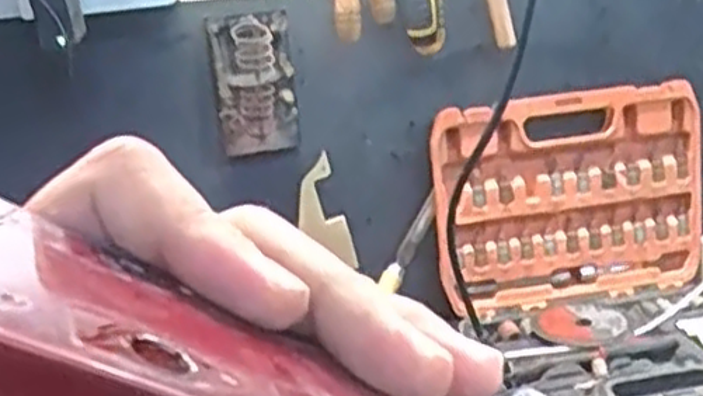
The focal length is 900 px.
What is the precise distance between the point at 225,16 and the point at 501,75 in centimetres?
25.1

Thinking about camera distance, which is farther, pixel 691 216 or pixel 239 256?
pixel 691 216

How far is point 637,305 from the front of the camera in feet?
2.769

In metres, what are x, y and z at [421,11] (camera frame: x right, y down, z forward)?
(0.058, -0.154, 0.753)

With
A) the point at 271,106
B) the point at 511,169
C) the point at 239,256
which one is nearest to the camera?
the point at 239,256

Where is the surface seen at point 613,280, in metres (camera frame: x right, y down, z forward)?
(0.250, 0.078, 0.860)

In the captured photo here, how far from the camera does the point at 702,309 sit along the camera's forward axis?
0.813 m

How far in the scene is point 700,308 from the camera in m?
0.813

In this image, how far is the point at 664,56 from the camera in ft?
2.796

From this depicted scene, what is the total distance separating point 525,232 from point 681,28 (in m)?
0.237

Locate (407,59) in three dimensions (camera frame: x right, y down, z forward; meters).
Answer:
(0.049, -0.120, 0.787)

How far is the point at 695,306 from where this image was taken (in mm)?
812

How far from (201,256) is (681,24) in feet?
2.508

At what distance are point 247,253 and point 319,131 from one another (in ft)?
2.089

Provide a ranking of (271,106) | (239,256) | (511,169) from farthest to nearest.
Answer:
(511,169) > (271,106) > (239,256)

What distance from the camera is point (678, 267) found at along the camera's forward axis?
0.864 metres

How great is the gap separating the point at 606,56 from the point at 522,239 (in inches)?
7.33

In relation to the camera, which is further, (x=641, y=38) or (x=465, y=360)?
(x=641, y=38)

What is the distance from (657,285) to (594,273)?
2.54 inches

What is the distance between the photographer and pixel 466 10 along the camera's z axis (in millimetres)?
792

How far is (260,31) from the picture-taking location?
70.7 centimetres

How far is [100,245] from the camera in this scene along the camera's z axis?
6.89 inches

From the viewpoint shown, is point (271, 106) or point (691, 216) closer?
point (271, 106)
